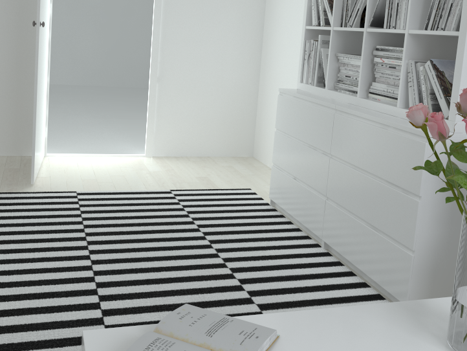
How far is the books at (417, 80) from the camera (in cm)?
276.3
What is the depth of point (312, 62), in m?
3.834
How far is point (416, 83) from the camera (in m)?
2.760
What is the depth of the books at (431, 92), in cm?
267.0
